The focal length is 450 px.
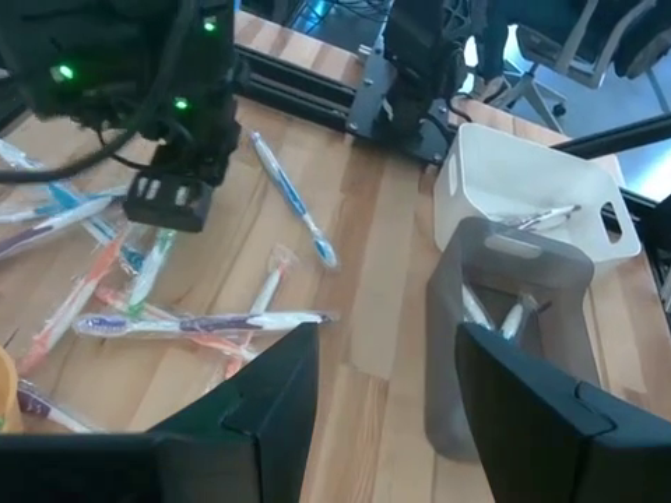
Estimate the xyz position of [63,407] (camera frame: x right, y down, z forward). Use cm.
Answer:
(-18.0, 10.3, 30.3)

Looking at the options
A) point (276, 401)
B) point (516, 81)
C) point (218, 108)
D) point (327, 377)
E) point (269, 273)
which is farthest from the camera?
point (516, 81)

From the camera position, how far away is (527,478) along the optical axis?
0.07m

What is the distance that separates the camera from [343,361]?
0.37m

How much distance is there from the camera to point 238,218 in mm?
436

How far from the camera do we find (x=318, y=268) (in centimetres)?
42.4

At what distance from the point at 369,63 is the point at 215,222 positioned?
0.34 m

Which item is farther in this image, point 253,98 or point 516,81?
point 516,81

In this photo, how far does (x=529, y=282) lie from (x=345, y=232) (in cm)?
19.1

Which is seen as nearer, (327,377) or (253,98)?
(327,377)

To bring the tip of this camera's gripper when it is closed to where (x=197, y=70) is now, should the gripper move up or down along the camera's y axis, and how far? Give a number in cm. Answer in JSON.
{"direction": "up", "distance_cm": 13.5}

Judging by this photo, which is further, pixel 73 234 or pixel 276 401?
pixel 73 234

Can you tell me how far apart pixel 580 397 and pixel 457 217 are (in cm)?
37.6

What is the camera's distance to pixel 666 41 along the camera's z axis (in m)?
1.83

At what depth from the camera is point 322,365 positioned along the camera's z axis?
367mm

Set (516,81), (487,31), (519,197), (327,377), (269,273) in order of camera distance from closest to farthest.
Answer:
(327,377), (269,273), (519,197), (487,31), (516,81)

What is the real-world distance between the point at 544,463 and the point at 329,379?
1.002 feet

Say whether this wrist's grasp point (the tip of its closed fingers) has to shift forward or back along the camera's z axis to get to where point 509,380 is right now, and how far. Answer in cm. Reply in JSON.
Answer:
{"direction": "back", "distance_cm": 3.3}

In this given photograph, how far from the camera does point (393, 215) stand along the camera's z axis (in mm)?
491

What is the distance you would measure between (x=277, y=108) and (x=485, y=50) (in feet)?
6.14

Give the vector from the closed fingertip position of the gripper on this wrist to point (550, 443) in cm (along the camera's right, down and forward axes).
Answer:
(1.7, 0.8, -4.5)

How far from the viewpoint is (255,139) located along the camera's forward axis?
1.641 ft

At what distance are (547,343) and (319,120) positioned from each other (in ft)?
1.17

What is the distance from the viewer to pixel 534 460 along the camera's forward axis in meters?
0.07

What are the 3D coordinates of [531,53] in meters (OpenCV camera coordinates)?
(0.885, -0.891, 1.999)

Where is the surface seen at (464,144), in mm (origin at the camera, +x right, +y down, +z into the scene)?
(143, -118, 495)

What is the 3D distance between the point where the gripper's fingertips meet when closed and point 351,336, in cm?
28.6
